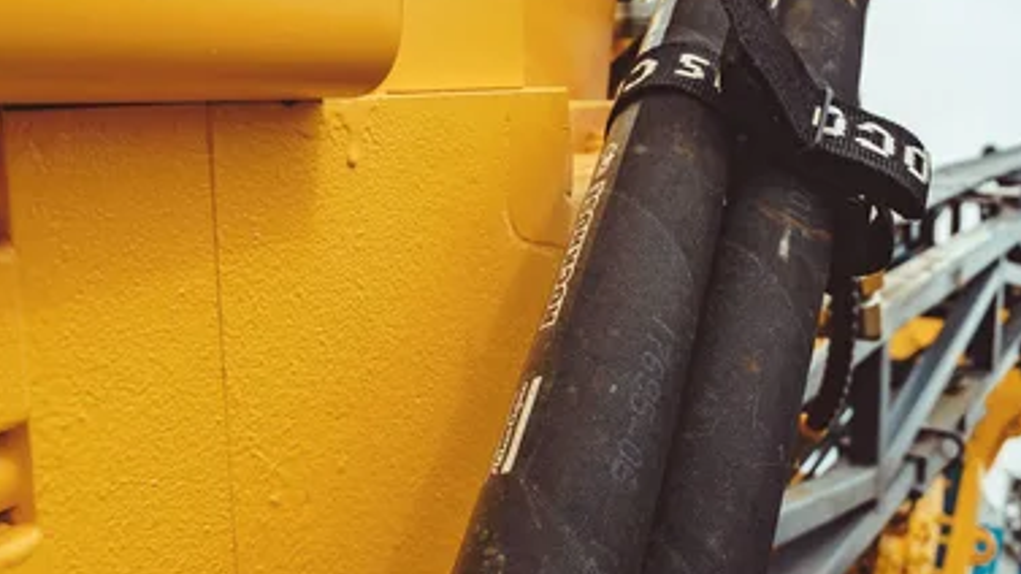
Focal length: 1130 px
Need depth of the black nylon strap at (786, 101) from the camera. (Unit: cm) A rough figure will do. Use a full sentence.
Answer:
In camera coordinates, the black nylon strap at (786, 101) has a depth of 58 cm.
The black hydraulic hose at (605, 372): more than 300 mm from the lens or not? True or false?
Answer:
True
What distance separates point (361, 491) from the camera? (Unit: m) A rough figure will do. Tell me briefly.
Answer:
The depth of point (361, 491) is 0.56 m.
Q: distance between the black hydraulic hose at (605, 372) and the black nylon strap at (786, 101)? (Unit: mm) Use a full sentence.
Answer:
The Euclidean distance from the black hydraulic hose at (605, 372) to the black nylon strap at (786, 101) measures 169 mm.
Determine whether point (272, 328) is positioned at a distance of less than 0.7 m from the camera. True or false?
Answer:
True
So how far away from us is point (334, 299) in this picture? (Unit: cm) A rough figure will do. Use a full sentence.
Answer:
The estimated depth of point (334, 299) from the camera is 54 cm.
